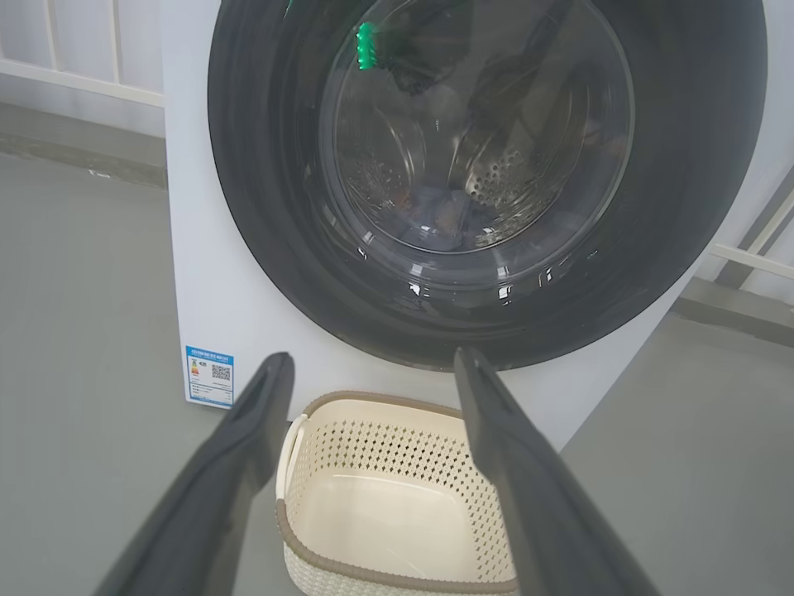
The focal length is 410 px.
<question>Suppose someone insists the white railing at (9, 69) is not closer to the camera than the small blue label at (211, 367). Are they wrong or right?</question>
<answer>right</answer>
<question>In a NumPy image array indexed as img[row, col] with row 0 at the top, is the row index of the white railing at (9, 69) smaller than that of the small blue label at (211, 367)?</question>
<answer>yes</answer>
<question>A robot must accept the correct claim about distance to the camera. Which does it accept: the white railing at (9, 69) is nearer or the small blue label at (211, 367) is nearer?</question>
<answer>the small blue label is nearer</answer>
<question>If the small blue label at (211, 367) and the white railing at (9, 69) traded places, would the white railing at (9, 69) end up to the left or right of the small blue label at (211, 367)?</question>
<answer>right</answer>
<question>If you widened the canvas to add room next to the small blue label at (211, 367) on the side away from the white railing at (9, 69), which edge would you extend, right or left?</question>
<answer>right</answer>
